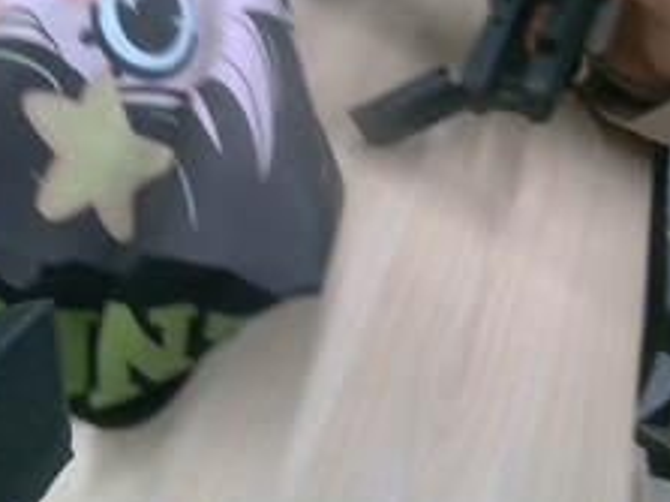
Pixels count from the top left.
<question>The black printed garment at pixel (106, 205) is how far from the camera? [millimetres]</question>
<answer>Depth: 159 mm.</answer>
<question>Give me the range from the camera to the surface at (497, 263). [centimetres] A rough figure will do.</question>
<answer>The depth is 26 cm.</answer>
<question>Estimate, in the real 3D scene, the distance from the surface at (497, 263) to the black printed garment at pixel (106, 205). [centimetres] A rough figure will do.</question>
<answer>About 16 cm.</answer>
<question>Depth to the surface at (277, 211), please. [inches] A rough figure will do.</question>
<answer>6 in, roughly.</answer>
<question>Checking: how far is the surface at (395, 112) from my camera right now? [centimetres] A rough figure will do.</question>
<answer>Close to 25 cm.</answer>
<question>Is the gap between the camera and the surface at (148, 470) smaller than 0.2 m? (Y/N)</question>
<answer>Y.</answer>
